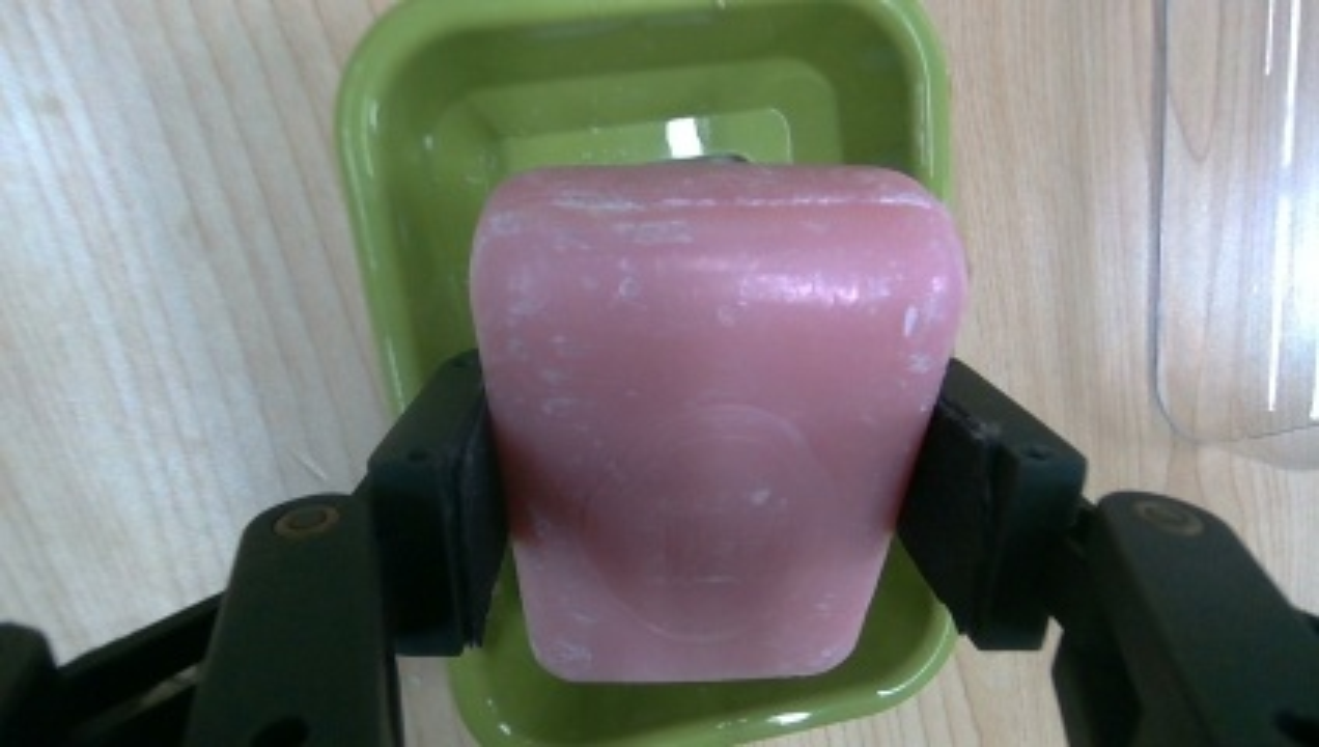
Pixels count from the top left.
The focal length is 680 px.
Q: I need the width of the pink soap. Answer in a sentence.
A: I'd put it at 46 millimetres.
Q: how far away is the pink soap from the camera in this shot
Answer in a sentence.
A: The depth is 61 millimetres.
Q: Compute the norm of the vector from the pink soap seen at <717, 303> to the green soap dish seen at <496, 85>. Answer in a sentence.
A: I'd say 69 millimetres.
